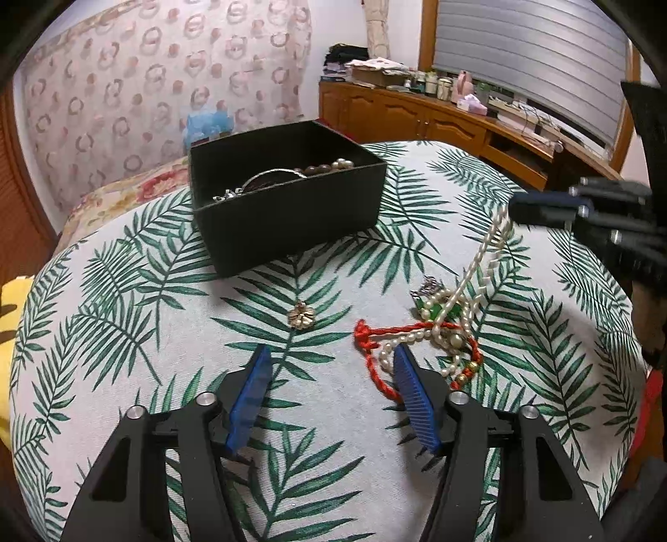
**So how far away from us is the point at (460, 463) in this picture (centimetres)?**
4.8 cm.

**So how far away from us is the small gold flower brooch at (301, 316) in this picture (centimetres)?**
14.1 cm.

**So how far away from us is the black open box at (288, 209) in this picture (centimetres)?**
14.7 cm.

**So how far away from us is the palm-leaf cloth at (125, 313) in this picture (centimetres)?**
13.9 cm.

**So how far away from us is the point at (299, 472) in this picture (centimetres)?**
9.2 cm.

